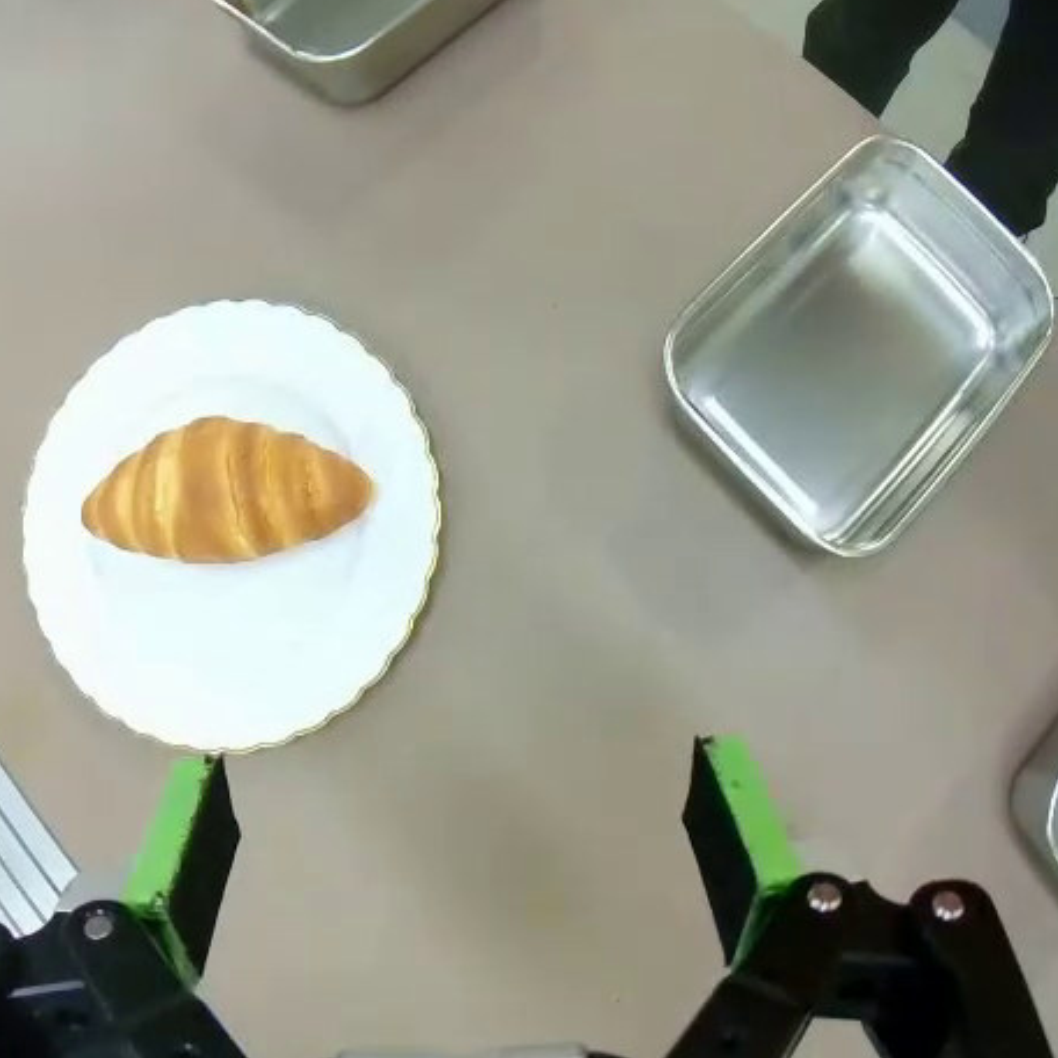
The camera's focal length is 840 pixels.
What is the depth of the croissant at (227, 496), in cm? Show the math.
Actual span ≈ 6.6 cm
Edge pixels: (227, 418), (227, 562)
Span in pixels = 562 - 418 = 144 px
Depth = focal length · actual span / span in pixels = 840 · 6.6 / 144 = 38.5 cm
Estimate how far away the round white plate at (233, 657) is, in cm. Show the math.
Actual span ≈ 22.1 cm
Edge pixels: (232, 302), (232, 750)
Span in pixels = 750 - 302 = 448 px
Depth = focal length · actual span / span in pixels = 840 · 22.1 / 448 = 41.4 cm
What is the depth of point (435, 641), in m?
0.384
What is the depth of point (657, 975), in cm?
34.7
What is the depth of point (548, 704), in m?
0.371
